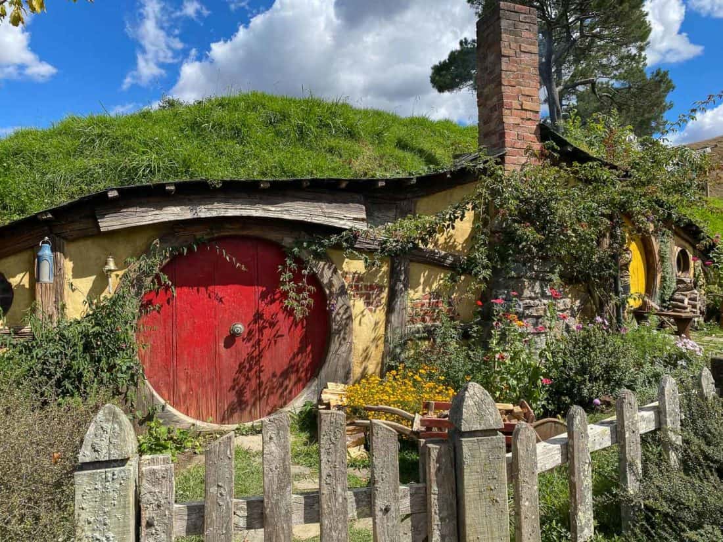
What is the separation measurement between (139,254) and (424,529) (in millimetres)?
4246

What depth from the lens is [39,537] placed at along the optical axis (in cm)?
199

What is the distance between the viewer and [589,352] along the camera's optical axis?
520 centimetres

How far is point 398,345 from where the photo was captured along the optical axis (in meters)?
5.89

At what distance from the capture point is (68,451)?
266cm

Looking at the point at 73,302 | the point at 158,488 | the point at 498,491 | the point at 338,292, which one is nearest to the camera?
the point at 158,488

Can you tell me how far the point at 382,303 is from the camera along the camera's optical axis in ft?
19.5

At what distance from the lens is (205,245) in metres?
5.32

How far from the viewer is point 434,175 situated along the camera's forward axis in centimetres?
598

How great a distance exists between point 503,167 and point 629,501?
14.6 ft

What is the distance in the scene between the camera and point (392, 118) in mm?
10977

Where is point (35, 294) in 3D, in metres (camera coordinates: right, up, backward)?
(-3.21, -0.23, -4.73)

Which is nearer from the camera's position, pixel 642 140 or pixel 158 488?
pixel 158 488

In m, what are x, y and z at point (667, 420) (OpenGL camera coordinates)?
(1.81, -0.89, -2.84)

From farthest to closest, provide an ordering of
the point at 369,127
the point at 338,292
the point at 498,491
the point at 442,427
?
the point at 369,127, the point at 338,292, the point at 442,427, the point at 498,491

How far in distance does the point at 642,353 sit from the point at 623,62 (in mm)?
14639

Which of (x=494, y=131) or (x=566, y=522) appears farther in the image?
(x=494, y=131)

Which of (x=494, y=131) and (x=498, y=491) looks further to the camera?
(x=494, y=131)

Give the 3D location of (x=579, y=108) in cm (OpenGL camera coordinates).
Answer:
(848, 632, -1869)

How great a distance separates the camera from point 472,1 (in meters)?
15.7

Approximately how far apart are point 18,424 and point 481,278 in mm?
4966

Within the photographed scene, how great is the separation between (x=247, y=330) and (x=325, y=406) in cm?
124

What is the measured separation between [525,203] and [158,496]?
544 centimetres
